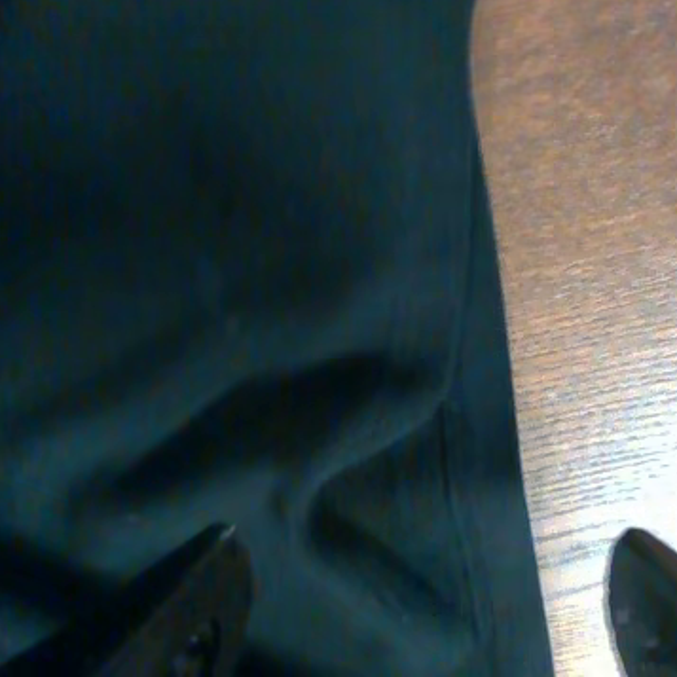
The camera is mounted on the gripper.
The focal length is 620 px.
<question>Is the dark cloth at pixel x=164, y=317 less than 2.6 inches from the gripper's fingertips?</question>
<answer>No.</answer>
